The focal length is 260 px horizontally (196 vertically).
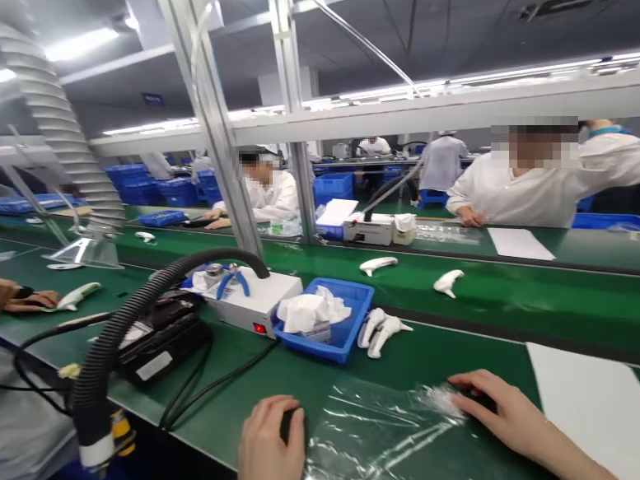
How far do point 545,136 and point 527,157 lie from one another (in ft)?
0.27

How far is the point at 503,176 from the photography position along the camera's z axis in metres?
1.00

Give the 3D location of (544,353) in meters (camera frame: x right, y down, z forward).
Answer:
(0.363, 0.246, 0.449)

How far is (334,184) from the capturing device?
133.03 inches

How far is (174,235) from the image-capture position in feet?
3.74

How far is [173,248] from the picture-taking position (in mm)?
1112

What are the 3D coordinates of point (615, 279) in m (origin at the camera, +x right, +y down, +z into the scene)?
(0.865, 0.156, 0.825)

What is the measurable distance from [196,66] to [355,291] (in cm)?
60.2

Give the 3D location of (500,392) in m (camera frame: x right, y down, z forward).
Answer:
(0.221, 0.252, 0.337)

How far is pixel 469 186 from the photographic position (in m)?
1.14

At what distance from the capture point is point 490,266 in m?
1.12

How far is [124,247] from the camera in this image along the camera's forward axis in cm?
108.6

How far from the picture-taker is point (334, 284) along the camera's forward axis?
1.942ft

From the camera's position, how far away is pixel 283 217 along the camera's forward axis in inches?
42.64
